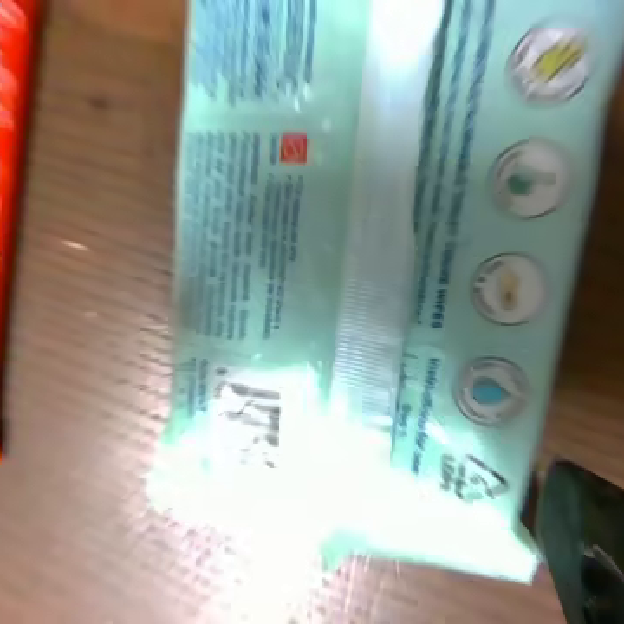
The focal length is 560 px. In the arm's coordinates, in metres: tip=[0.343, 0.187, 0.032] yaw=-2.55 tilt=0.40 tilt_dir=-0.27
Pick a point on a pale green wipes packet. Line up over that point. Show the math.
Pale green wipes packet: at (392, 297)
Where the gripper would land: (275, 464)
Error right in the image ≈ 0.022 m
Error up in the image ≈ 0.036 m
Image right, in the arm's axes = (cos(yaw), sin(yaw)) = (cos(-2.55), sin(-2.55)) = (-0.830, -0.558)
Image up, in the arm's axes = (-sin(yaw), cos(yaw)) = (0.558, -0.830)
Move = error right · image right + error up · image up = 0.022 · (-0.830, -0.558) + 0.036 · (0.558, -0.830) = (0.002, -0.042) m
Target = tip + move = (0.343, 0.187) + (0.002, -0.042) = (0.345, 0.145) m
Length of the move = √(0.002² + (-0.042)²) = 0.042 m
Lined up already (within 0.02 m)? 0.042 ≥ 0.02, so no
